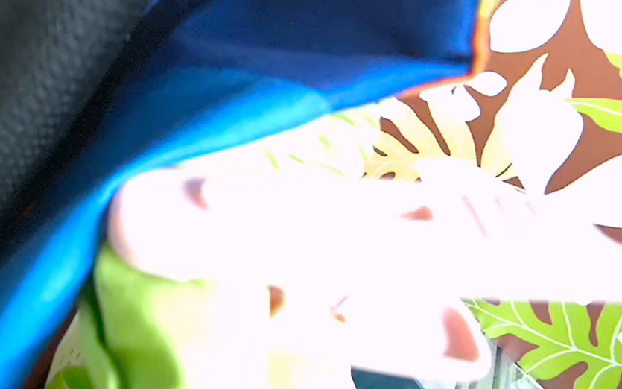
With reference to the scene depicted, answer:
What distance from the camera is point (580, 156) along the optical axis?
759mm

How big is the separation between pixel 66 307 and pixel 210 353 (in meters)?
0.019

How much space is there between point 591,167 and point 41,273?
0.787m

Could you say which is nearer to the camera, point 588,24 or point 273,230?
point 273,230

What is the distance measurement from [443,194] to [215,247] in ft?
0.100

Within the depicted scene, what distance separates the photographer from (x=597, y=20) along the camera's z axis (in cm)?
70.6

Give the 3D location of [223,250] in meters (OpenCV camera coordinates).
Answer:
(-0.010, 0.006, 0.058)

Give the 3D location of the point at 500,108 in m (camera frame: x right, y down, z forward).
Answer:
(0.231, -0.109, 0.767)

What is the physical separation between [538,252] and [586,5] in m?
0.722

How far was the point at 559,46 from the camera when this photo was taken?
2.379ft

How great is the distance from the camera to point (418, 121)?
2.649ft

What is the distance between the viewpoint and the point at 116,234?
0.056 m

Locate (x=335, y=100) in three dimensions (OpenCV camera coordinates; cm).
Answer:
(0.2, -1.2, 7.0)

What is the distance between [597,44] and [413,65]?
724mm

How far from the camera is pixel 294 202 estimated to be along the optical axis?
6.3 centimetres

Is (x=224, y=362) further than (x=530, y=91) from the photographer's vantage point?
No

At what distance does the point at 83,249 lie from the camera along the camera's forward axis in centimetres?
5.8

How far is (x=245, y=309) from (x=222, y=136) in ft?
0.066

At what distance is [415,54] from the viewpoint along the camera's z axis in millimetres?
74

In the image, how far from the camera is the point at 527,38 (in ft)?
2.403
